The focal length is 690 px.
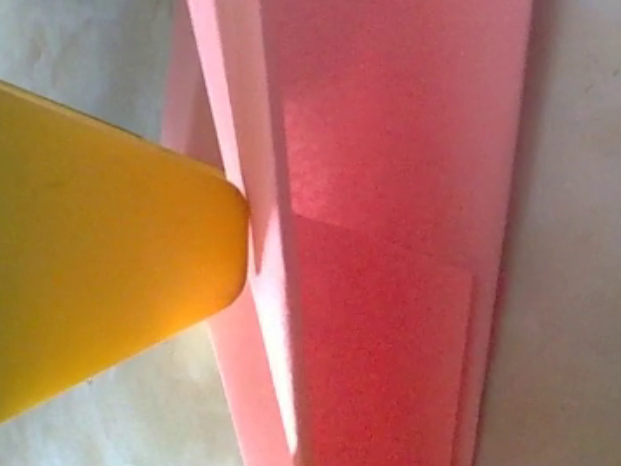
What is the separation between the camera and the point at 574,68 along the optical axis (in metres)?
0.081

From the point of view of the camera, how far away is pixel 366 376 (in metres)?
0.095

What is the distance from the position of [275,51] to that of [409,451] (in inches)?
2.37

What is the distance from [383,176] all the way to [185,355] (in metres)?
0.076

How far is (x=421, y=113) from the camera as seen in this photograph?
0.091 metres

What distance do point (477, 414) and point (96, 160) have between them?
0.057 meters

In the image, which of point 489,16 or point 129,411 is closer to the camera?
point 489,16

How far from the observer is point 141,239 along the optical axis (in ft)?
0.247

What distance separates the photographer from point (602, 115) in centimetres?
7.8

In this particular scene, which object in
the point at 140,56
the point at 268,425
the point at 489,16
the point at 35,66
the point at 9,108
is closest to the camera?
the point at 9,108

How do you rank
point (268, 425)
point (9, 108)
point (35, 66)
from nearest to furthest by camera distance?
point (9, 108) < point (268, 425) < point (35, 66)

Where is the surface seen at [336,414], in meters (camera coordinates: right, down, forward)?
(0.004, 0.026, 0.096)

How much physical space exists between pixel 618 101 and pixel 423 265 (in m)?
0.031

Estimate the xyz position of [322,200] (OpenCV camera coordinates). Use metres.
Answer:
(0.002, -0.004, 0.098)

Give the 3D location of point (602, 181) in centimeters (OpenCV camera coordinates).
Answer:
(3.3, -0.6, 7.8)

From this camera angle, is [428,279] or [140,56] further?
[140,56]

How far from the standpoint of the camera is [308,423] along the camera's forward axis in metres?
0.095

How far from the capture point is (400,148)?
0.303 feet

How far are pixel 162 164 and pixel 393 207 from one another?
3.2 centimetres

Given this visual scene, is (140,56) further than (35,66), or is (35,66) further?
(35,66)

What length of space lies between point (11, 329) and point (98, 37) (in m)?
0.142

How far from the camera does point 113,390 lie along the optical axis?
0.178 meters

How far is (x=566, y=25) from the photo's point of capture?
82mm
